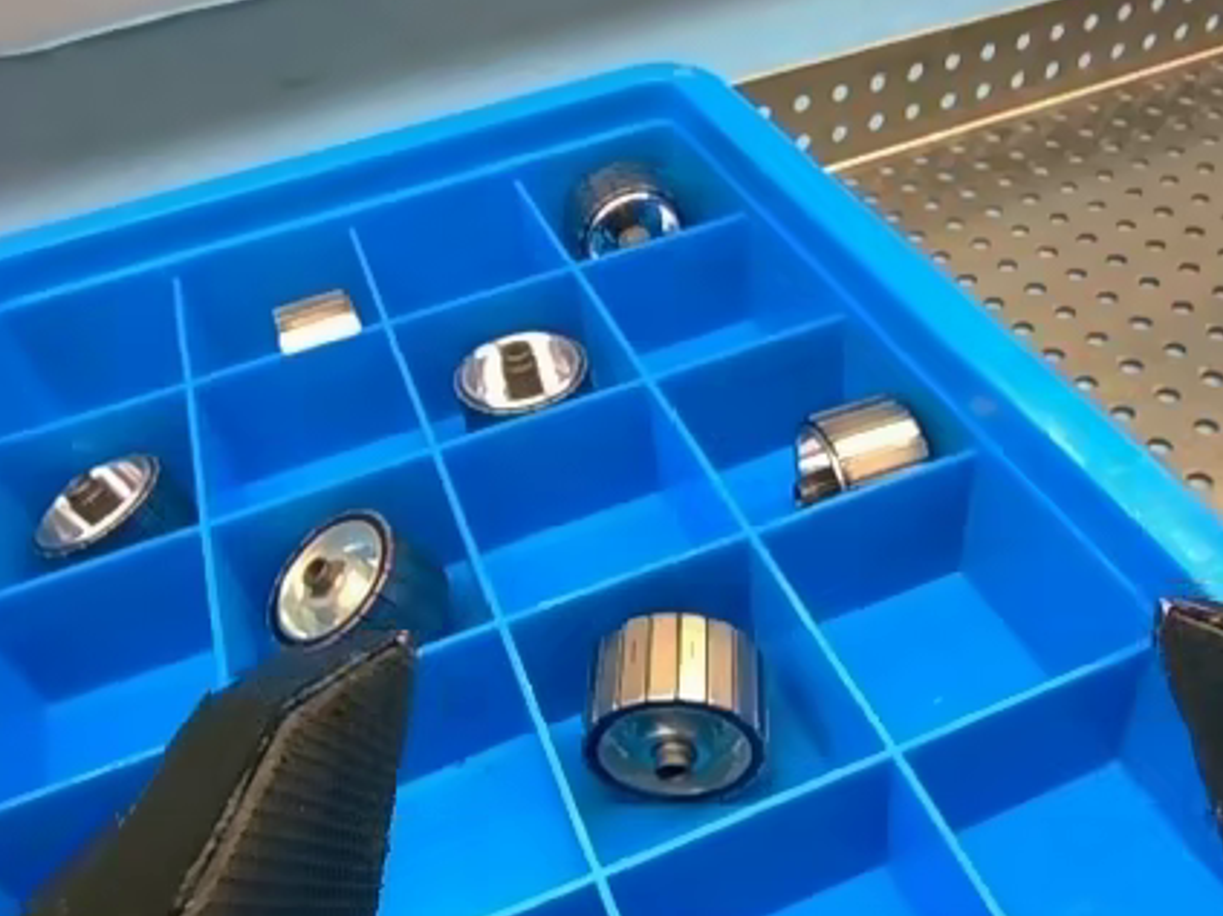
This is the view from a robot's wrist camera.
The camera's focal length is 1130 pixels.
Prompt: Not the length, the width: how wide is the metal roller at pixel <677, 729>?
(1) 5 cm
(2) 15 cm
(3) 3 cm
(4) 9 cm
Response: 3

